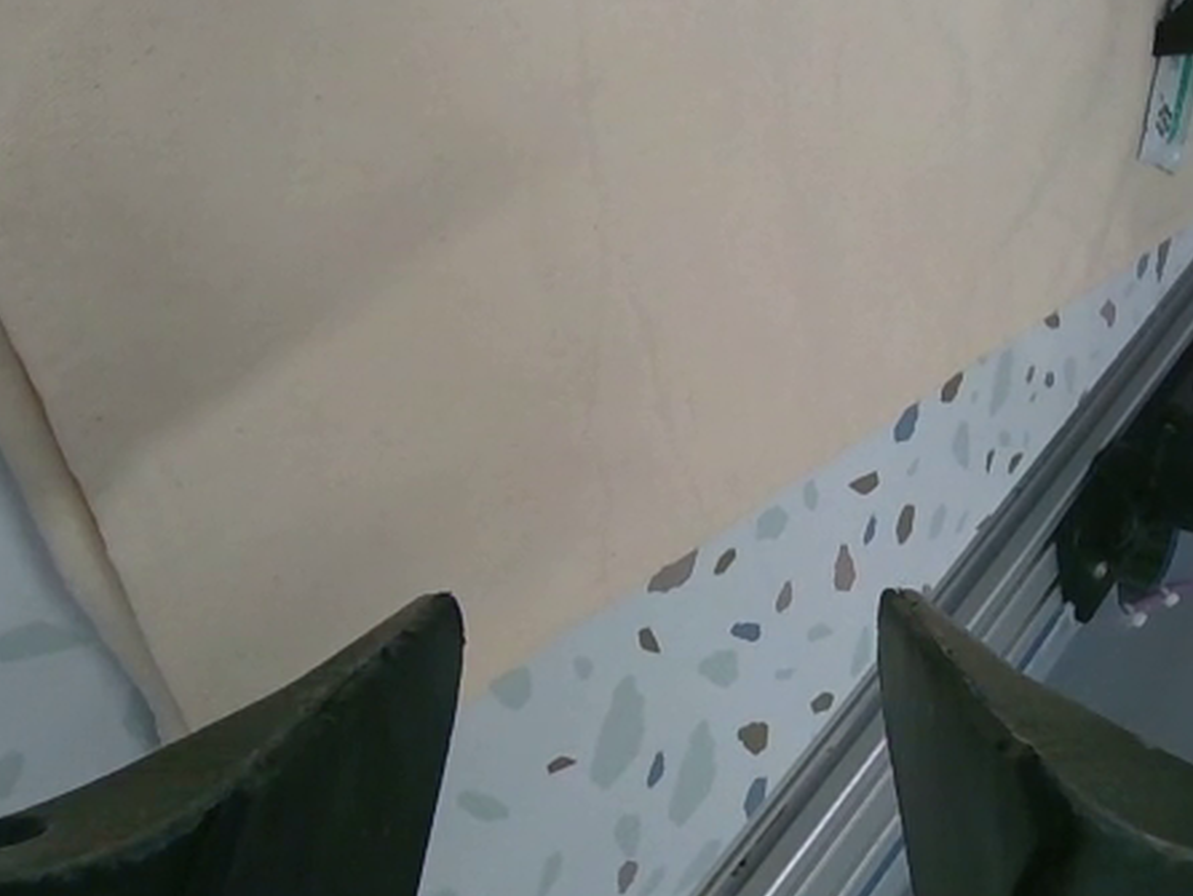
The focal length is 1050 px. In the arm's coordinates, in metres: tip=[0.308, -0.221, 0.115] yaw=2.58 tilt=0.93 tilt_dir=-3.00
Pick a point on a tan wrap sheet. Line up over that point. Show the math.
Tan wrap sheet: pixel (464, 180)
Spot straight below the gripper: (337, 450)
Offset right in the picture ≈ 0.034 m
Offset up in the picture ≈ 0.053 m
Picture right, in the arm's axes = (cos(yaw), sin(yaw)) = (cos(2.58), sin(2.58)) = (-0.846, 0.533)
Picture up, in the arm's axes = (-sin(yaw), cos(yaw)) = (-0.533, -0.846)
Move = offset right × picture right + offset up × picture up = 0.034 × (-0.846, 0.533) + 0.053 × (-0.533, -0.846) = (-0.057, -0.027) m
Target = tip + move = (0.308, -0.221) + (-0.057, -0.027) = (0.251, -0.248) m
Distance to move = √((-0.057)² + (-0.027)²) = 0.063 m
Lined up before the move (within 0.02 m)? 0.063 ≥ 0.02, so no
